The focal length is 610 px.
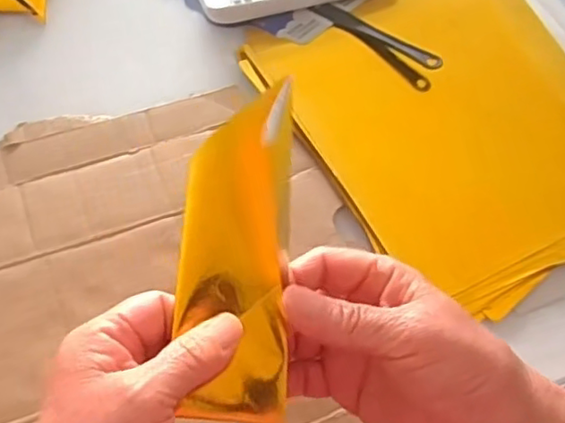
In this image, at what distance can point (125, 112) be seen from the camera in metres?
0.448

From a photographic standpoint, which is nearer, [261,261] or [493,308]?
[261,261]

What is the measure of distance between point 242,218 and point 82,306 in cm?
14.2

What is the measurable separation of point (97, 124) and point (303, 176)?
0.156 m

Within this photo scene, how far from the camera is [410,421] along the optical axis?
29.4cm

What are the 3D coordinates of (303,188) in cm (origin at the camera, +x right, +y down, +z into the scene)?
(1.4, -1.7, 43.2)

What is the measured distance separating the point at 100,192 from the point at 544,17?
0.411 meters

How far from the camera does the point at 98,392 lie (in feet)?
0.776

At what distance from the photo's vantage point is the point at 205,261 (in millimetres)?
291

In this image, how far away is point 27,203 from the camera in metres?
0.398

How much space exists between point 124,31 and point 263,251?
11.26 inches

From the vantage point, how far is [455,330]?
0.905ft

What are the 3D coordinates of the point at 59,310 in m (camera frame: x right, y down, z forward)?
(-0.138, 0.061, 0.372)

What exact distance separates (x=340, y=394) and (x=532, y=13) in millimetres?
384

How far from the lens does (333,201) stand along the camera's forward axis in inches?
16.80

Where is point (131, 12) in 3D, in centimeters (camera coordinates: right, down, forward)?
(-12.9, -17.0, 50.3)

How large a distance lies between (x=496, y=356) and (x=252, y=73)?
286 millimetres

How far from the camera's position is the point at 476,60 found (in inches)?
19.67

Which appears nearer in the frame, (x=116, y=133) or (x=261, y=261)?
(x=261, y=261)

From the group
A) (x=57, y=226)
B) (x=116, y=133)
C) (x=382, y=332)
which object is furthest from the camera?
(x=116, y=133)

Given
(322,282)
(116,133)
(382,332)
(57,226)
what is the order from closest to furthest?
1. (382,332)
2. (322,282)
3. (57,226)
4. (116,133)

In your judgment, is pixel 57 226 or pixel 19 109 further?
pixel 19 109

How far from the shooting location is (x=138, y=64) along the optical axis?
18.71 inches
